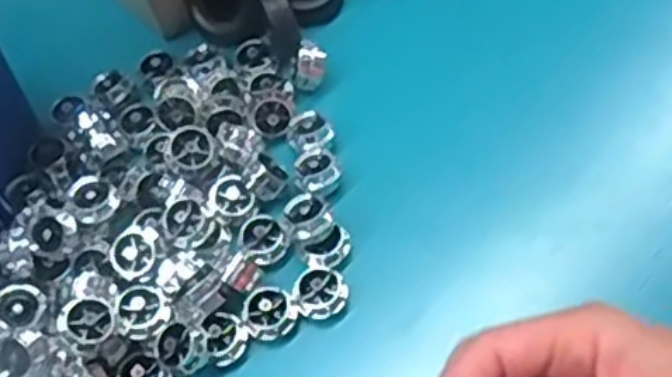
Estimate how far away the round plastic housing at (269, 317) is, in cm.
40.5
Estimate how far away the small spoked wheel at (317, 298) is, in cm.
41.1
